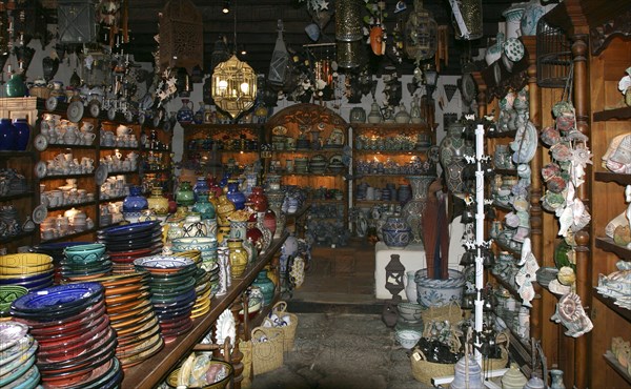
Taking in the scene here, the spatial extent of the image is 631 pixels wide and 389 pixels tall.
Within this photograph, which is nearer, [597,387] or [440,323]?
[597,387]

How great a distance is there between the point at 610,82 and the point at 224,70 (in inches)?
98.7

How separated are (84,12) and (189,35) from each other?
80 cm

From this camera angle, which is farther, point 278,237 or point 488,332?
point 278,237

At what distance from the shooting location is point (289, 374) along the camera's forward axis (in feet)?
12.1

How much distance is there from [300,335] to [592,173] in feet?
9.23

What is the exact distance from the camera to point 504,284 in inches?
155

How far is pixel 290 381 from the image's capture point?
3.58m

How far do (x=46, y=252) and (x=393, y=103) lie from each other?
23.0ft

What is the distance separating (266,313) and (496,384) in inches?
66.5

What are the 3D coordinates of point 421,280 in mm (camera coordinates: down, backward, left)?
(727, -4430, -896)

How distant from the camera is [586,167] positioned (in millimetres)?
2668

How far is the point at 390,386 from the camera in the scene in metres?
3.54

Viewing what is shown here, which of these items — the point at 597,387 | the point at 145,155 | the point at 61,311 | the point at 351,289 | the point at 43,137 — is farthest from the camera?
the point at 145,155

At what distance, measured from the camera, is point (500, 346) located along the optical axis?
3.60m

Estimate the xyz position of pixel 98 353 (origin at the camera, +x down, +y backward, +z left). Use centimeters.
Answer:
(41, -135, 56)

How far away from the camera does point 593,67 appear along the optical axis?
8.51 feet

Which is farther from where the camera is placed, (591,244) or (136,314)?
(591,244)

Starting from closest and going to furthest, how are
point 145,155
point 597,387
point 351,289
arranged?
point 597,387 < point 351,289 < point 145,155

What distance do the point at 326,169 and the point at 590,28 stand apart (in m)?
5.98

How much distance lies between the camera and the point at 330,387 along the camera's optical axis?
11.5ft

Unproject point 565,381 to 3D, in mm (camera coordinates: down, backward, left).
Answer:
(1080, -3021, -1445)

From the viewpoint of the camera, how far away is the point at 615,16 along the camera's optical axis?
7.70 ft
